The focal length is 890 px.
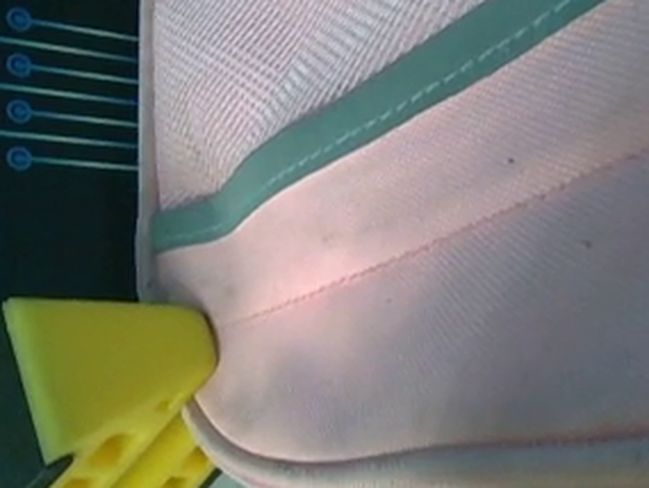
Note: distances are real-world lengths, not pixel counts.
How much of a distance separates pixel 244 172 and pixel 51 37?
64.0cm

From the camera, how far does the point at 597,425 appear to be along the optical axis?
0.346ft

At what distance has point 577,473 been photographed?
106 millimetres

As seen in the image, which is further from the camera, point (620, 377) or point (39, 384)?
point (39, 384)

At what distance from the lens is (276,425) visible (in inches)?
6.66

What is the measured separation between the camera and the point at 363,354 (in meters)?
0.153

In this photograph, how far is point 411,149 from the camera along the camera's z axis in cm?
14.4

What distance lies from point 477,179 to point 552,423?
3.9cm

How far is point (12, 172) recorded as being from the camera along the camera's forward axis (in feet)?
2.446

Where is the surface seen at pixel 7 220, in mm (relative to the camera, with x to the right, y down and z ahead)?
(-241, -16, 740)

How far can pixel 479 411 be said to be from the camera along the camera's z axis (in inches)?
4.92

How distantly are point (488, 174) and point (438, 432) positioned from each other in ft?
0.128

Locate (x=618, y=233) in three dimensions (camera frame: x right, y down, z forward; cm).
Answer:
(3.7, -0.1, 11.0)

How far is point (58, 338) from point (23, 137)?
603 millimetres

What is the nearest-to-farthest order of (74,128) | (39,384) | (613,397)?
(613,397)
(39,384)
(74,128)

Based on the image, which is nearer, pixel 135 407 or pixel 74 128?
pixel 135 407

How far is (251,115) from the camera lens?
0.179 metres

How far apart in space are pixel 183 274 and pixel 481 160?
0.302 ft

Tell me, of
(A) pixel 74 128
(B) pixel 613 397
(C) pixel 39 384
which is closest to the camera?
(B) pixel 613 397

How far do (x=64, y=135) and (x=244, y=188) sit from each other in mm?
619

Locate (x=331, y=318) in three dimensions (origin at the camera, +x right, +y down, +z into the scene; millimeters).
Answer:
(2, 14, 163)

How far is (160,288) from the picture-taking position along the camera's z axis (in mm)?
215
